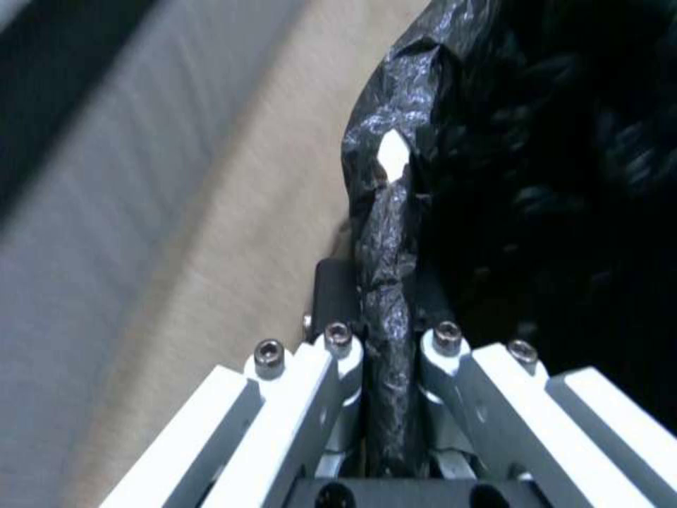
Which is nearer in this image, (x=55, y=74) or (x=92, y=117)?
(x=55, y=74)

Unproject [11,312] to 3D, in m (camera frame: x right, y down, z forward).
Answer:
(-0.255, 0.034, 0.264)

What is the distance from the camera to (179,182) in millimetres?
442

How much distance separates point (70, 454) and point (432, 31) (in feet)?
1.376

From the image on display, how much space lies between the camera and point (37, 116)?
0.257 metres

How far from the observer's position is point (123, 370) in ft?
1.304

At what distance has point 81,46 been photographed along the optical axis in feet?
0.921

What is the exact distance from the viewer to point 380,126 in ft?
0.401

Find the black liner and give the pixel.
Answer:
(383,232)

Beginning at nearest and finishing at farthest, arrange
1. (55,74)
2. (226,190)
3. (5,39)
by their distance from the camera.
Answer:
(5,39) < (55,74) < (226,190)

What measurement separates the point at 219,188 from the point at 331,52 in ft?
0.984

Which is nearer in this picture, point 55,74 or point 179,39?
point 55,74

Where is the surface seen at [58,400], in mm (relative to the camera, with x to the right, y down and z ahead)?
(-261, 102, 315)

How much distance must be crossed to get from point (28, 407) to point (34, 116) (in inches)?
7.18

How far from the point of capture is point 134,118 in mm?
350

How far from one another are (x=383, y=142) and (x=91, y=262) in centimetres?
33.3

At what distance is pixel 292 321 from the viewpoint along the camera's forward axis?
0.435m

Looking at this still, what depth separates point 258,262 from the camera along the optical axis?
18.77 inches
